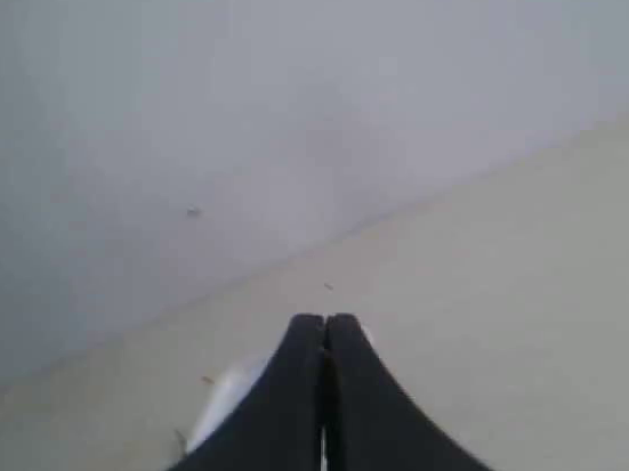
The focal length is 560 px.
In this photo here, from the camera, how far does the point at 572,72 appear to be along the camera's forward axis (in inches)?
23.84

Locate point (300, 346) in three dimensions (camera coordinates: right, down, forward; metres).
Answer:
(-0.002, 0.019, 0.101)

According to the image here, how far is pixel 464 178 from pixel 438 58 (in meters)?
0.153

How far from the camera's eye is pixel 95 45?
0.648 meters

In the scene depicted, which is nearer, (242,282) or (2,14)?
(2,14)

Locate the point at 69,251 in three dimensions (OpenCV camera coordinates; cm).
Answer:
(-35.6, 2.2, 83.0)

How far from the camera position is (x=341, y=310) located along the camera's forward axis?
0.616 metres

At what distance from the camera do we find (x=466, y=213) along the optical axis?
0.639 m

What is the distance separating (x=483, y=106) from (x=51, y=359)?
79.3 cm

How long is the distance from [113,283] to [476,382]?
604 mm

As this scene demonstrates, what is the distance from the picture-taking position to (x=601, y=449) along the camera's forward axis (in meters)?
0.327

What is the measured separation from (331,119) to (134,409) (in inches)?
16.77

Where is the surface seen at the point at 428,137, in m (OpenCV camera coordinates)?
(0.137, -0.118, 0.668)

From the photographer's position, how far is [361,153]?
691 millimetres

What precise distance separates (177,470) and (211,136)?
0.663m

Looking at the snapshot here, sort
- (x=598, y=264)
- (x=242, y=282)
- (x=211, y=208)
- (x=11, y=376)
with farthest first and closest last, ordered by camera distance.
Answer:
(x=11, y=376) > (x=242, y=282) > (x=211, y=208) > (x=598, y=264)

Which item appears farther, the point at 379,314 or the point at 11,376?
the point at 11,376

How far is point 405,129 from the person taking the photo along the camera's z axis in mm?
666

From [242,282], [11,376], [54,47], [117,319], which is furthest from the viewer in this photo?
[11,376]

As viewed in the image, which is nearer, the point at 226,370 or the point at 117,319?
the point at 226,370

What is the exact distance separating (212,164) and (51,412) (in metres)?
0.440

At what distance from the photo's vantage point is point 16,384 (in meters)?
1.028

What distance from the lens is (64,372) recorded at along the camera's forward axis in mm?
951
